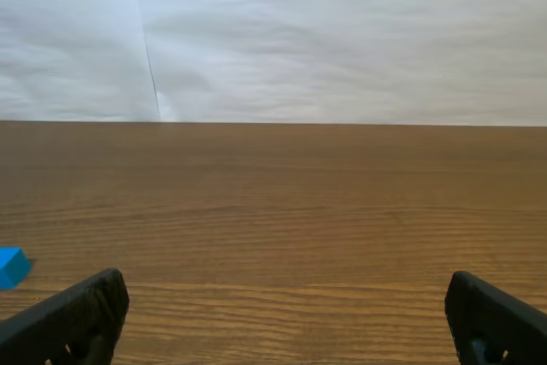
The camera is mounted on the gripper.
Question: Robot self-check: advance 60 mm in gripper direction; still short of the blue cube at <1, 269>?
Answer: yes

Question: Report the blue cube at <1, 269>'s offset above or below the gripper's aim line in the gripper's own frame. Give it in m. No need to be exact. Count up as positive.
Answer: -0.13

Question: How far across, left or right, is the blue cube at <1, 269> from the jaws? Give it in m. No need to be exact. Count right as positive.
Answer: -0.26

